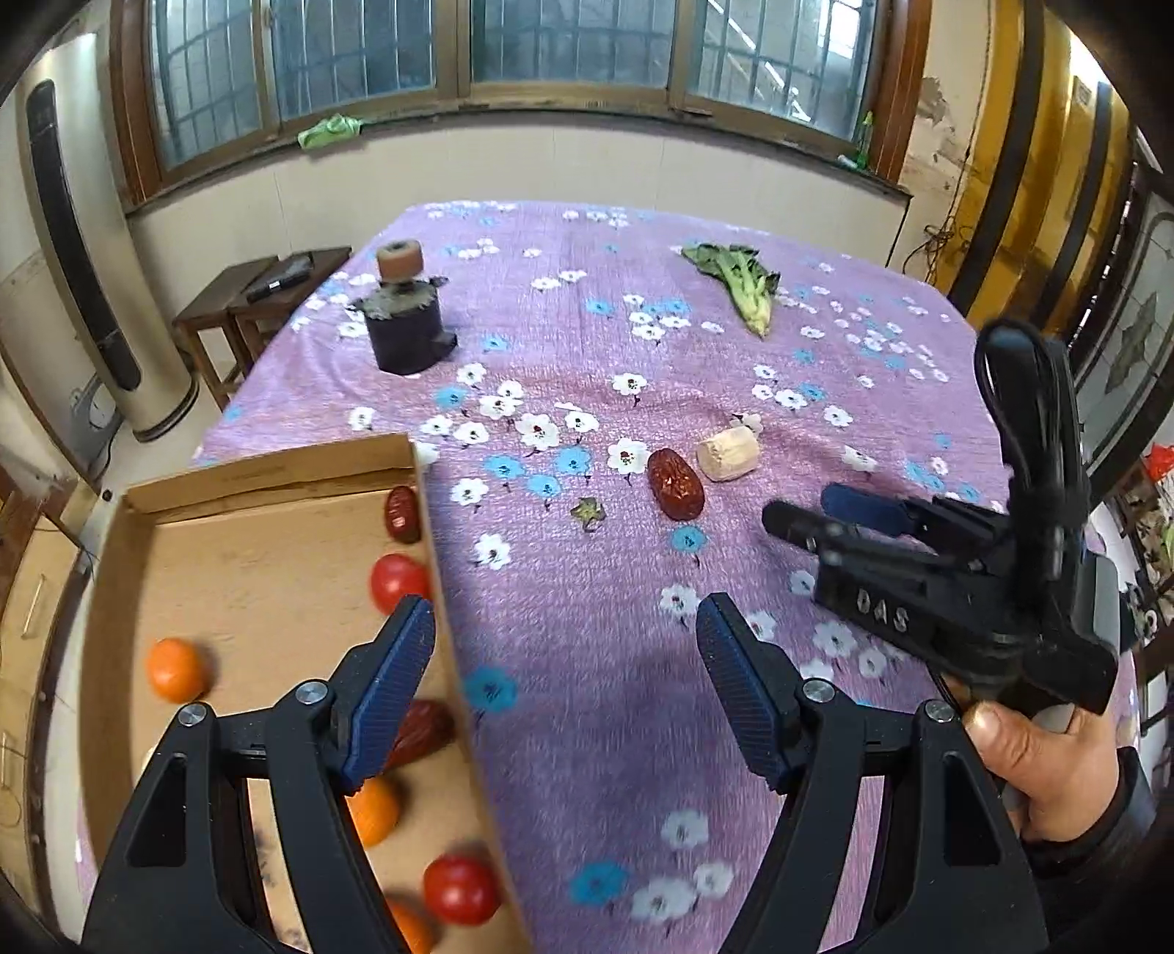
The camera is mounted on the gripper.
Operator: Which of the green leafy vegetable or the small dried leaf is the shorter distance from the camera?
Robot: The small dried leaf
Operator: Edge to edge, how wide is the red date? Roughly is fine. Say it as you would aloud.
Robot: Three centimetres
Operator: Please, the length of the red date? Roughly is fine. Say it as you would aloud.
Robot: Four centimetres
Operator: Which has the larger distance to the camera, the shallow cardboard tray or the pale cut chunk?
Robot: The pale cut chunk
